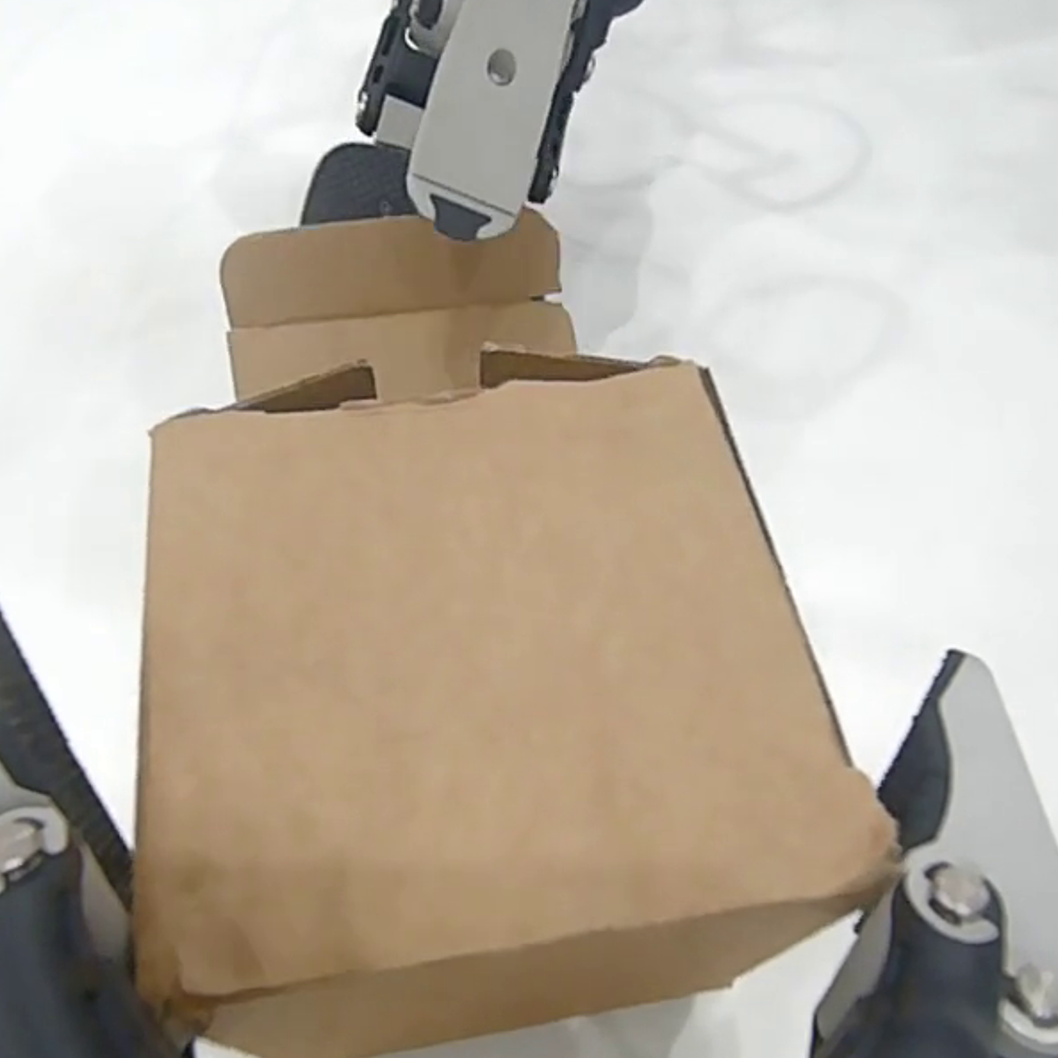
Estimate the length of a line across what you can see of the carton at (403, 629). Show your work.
True size ~ 7.7 cm
Edge pixels: (144, 678), (775, 559)
Size in the image = sqrt((775 - 144)**2 + (678 - 559)**2) = 642 px
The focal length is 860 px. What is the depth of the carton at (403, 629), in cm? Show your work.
Distance = focal length * true size / size in the image = 860 * 7.7 / 642 = 10.3 cm
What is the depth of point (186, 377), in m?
0.237
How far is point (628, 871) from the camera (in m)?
0.086
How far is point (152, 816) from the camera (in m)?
0.089
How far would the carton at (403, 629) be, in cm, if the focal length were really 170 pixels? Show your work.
Distance = focal length * true size / size in the image = 170 * 7.7 / 642 = 2.0 cm
